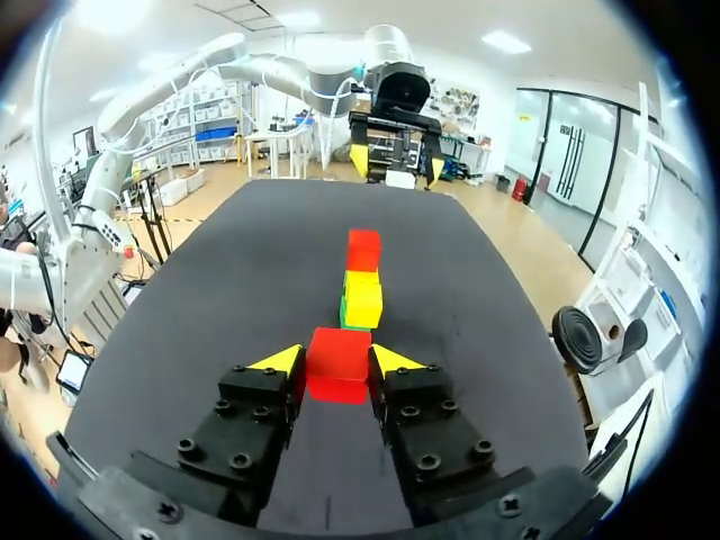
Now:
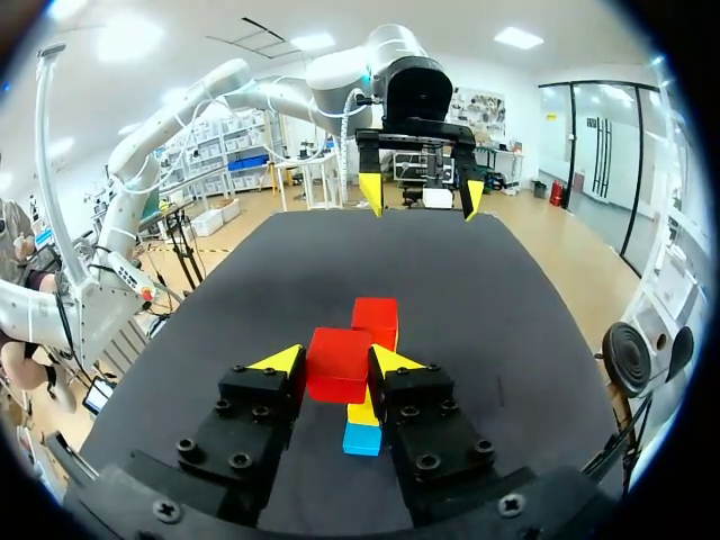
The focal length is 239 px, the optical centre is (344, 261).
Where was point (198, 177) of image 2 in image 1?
[165, 146]
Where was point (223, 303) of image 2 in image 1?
[212, 253]
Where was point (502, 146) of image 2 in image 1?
[470, 139]
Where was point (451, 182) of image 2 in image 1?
[415, 167]
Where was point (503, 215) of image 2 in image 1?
[464, 202]
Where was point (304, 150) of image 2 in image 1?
[274, 124]
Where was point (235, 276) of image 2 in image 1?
[221, 231]
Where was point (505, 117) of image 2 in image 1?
[478, 112]
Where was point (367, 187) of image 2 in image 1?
[358, 159]
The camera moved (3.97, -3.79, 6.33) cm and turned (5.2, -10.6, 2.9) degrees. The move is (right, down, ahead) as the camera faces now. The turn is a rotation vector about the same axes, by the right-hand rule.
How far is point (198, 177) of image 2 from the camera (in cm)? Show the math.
Match in image 1: (165, 146)
Lens distortion: too large to triangulate
Depth by eye ≈ 258.0 cm
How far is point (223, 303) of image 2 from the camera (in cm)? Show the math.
Match in image 1: (212, 253)
Lens distortion: too large to triangulate
Depth by eye ≈ 36.1 cm
